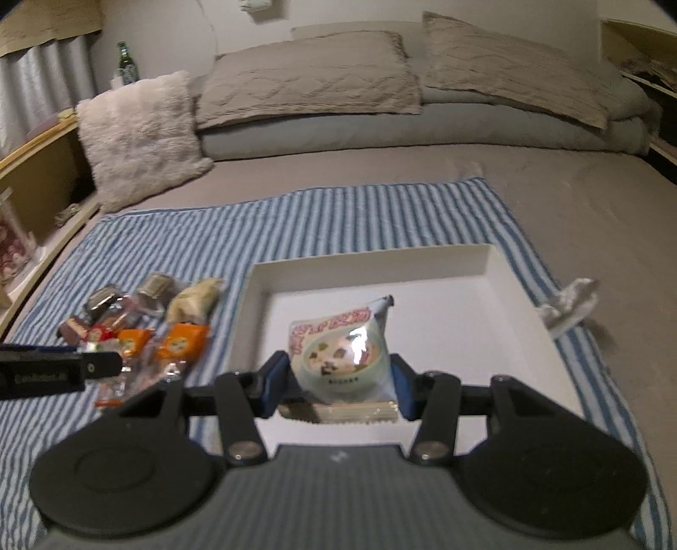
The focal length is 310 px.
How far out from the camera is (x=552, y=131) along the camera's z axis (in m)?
0.790

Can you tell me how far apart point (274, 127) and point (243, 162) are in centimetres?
14.8

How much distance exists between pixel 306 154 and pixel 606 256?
833 mm

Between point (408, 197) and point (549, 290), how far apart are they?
341 millimetres

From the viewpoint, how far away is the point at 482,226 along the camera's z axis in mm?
488

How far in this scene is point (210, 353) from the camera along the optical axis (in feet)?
1.199

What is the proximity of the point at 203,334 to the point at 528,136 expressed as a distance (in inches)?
42.24

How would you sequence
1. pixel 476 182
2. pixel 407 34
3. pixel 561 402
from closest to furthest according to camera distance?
pixel 561 402
pixel 476 182
pixel 407 34

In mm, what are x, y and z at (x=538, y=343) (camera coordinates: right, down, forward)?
(213, 61, 286)

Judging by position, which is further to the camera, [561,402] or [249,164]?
[249,164]

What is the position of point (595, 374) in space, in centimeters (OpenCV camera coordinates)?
(27.5, 9.5, 24.5)

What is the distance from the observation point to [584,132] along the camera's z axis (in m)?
0.766

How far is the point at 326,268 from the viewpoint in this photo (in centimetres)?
40.9

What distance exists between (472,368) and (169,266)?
0.518 m

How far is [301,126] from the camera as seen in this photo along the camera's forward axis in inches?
33.80

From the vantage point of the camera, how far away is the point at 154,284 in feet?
1.459

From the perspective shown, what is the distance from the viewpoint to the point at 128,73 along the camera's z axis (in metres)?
0.872

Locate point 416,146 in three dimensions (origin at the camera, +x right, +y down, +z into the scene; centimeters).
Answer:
(23.1, -42.9, 87.4)

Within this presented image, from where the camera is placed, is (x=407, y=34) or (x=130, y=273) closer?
(x=130, y=273)

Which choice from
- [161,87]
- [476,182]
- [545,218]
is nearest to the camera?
[545,218]

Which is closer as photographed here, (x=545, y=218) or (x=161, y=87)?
(x=545, y=218)

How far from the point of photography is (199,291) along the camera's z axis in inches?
16.35

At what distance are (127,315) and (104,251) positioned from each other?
28.2 cm
